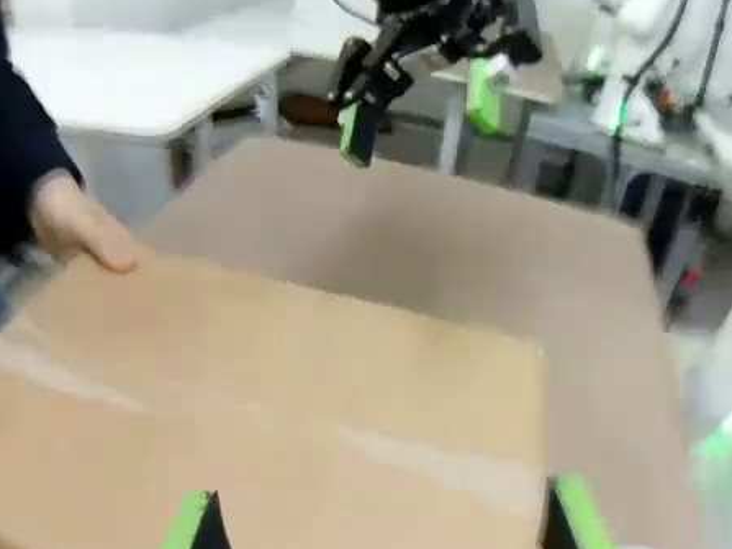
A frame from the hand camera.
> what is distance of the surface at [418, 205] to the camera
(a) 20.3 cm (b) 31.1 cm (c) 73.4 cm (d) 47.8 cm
(c) 73.4 cm
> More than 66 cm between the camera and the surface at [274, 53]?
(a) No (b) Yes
(b) Yes
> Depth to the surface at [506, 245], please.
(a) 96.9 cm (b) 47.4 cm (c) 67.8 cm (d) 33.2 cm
(c) 67.8 cm
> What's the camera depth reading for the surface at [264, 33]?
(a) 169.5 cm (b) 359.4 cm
(a) 169.5 cm
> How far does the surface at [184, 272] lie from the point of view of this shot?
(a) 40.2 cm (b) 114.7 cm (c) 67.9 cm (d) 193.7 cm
(a) 40.2 cm
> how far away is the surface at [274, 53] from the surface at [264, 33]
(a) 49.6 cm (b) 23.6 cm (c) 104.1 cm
(a) 49.6 cm
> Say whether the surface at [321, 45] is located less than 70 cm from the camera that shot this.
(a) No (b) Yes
(a) No
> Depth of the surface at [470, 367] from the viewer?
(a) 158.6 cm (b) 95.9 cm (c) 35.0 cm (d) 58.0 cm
(c) 35.0 cm
